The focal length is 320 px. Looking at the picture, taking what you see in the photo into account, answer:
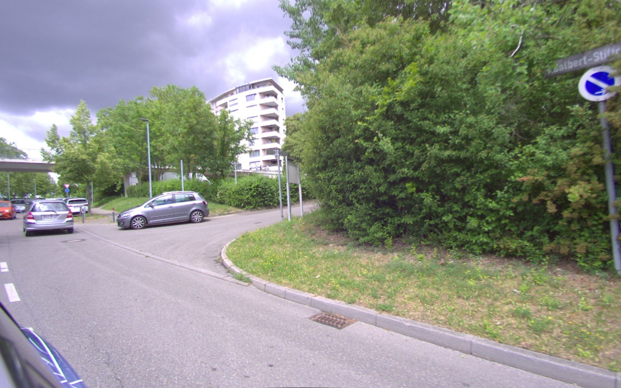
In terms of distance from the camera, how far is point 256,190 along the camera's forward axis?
67.9 feet

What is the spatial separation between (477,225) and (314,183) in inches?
139

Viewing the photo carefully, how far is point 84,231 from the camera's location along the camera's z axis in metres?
16.1

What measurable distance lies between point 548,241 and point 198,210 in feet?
46.8

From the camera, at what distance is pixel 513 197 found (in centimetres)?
474

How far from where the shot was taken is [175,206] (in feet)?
50.9

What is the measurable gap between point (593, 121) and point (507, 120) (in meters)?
1.08

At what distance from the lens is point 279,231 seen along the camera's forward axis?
9710 mm

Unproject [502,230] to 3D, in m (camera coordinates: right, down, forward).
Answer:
(3.15, 0.59, 5.16)

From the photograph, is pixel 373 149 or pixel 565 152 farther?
pixel 373 149

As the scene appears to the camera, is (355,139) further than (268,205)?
No

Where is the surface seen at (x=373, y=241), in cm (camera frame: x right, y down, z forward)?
(137, 95, 654)

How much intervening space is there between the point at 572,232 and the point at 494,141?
66.2 inches

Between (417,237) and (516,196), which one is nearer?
(516,196)

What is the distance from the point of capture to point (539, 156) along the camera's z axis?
477 cm

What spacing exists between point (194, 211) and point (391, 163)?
1240 cm

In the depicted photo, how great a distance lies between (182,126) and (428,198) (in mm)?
19988

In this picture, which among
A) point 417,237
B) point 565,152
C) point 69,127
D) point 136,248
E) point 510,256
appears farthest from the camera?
point 69,127

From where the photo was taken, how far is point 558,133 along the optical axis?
193 inches

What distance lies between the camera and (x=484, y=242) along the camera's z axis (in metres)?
5.21

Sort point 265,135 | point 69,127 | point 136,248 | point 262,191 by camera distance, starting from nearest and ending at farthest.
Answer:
point 136,248
point 262,191
point 69,127
point 265,135

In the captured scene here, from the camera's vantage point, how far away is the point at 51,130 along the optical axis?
21.7 metres

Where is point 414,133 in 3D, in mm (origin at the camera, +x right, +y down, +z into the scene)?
(1851, -981, 5481)
